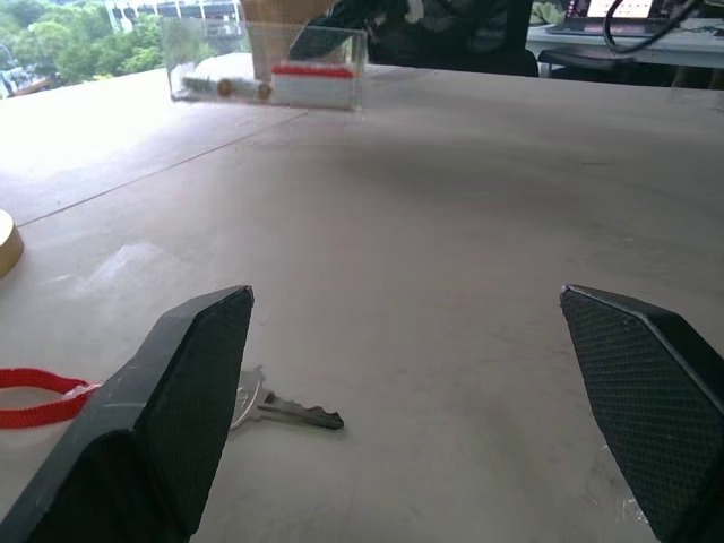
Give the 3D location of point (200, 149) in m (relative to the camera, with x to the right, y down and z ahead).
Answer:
(-0.139, -0.105, 0.380)

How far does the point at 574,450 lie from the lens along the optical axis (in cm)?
12.9

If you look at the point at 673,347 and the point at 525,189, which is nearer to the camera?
the point at 673,347

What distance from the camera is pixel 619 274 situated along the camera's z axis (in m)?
0.211

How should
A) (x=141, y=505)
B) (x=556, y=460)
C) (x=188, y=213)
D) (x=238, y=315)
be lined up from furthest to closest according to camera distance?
(x=188, y=213)
(x=556, y=460)
(x=238, y=315)
(x=141, y=505)

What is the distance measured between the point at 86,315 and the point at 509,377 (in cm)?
17.0

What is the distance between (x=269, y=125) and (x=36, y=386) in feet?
1.174

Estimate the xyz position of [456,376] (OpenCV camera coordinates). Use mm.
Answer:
(33, 36, 155)

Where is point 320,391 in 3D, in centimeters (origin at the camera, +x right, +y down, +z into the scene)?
(-1.4, 4.0, 14.9)

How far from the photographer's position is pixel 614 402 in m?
0.081

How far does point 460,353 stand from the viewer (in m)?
0.165

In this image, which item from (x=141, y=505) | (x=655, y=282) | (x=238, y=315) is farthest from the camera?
(x=655, y=282)

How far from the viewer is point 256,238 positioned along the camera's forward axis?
0.242 m

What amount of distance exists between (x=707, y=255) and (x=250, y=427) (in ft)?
0.788

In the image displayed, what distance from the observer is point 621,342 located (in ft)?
0.260

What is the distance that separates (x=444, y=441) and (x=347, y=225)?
0.487 feet

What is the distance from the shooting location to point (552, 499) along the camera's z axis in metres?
0.116

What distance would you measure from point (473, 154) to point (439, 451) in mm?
294

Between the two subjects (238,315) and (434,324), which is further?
(434,324)

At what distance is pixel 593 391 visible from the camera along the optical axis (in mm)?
89

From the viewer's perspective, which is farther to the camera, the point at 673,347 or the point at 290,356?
the point at 290,356

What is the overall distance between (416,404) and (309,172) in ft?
0.747

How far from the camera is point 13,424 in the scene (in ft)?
0.440
